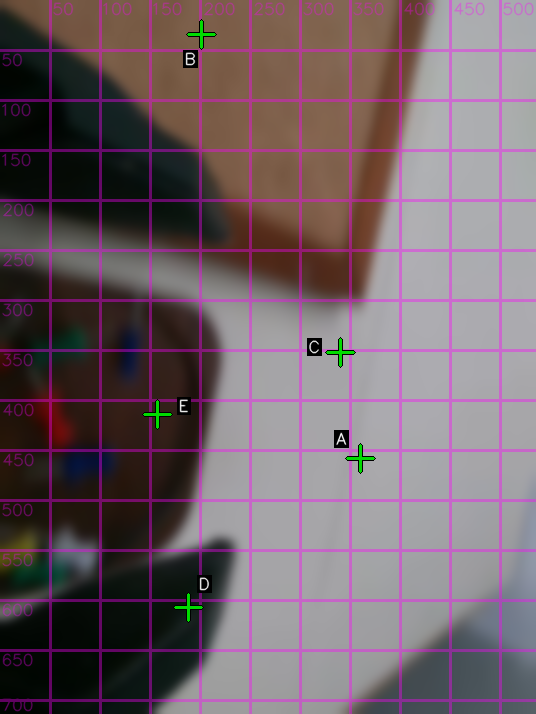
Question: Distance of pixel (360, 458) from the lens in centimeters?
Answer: 26.9 centimetres

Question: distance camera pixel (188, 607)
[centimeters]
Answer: 7.9 centimetres

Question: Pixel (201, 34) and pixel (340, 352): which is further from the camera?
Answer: pixel (340, 352)

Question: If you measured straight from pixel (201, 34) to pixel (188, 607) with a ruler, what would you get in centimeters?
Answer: 14.2 centimetres

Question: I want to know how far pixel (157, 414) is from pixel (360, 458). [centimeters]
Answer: 14.8 centimetres

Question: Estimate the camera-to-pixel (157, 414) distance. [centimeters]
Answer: 15.6 centimetres

